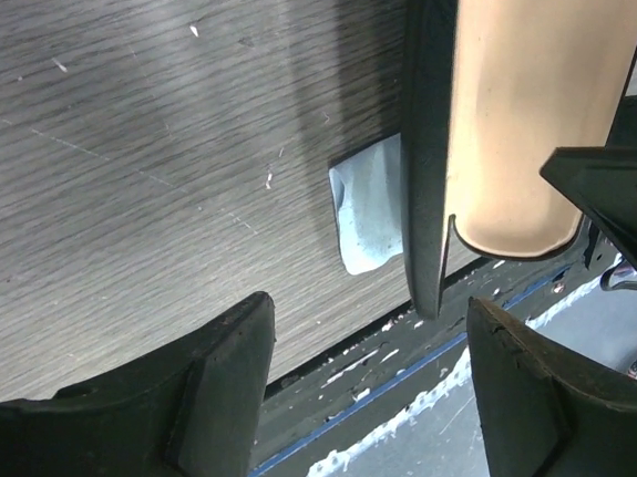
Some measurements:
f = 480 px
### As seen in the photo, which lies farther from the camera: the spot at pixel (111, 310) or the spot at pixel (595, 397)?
The spot at pixel (111, 310)

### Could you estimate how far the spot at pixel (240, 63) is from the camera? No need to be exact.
Approx. 15 centimetres

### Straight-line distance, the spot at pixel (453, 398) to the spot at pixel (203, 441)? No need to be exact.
Approx. 33 centimetres

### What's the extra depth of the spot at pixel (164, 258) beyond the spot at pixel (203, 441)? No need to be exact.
Approx. 9 centimetres

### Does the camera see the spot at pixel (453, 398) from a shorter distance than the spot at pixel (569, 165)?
No

